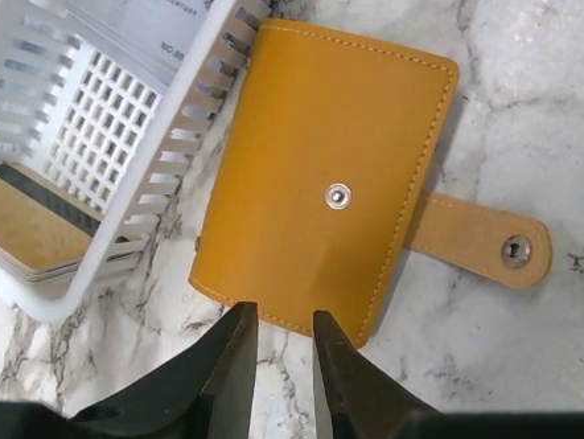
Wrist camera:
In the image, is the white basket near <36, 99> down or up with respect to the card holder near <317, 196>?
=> up
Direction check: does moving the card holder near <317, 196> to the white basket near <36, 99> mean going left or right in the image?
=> left
